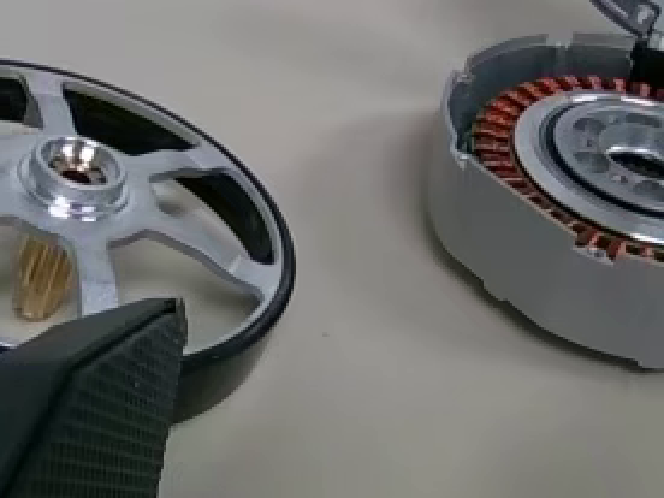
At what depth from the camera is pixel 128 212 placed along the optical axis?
165 mm

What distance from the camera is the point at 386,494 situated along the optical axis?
0.153 meters

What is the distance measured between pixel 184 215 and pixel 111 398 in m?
0.111

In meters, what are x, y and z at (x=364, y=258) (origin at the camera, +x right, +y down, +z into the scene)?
(0.007, 0.002, 0.201)

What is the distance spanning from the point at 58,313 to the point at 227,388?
0.116 ft

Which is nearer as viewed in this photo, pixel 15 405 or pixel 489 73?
pixel 15 405

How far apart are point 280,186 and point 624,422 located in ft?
0.300

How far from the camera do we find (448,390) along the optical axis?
0.175 metres

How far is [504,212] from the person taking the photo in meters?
0.176

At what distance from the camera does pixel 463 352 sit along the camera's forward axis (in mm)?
183

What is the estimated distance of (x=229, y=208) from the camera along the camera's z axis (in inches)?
7.50

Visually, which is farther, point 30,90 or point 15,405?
point 30,90

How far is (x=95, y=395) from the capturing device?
3.17 inches

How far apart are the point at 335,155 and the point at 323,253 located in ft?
0.126

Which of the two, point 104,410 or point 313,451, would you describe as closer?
point 104,410

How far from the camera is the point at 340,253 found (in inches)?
7.93

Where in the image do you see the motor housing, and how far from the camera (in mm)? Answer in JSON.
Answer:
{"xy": [645, 220], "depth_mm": 181}

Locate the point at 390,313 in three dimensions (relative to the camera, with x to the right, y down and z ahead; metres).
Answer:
(0.012, 0.013, 0.189)
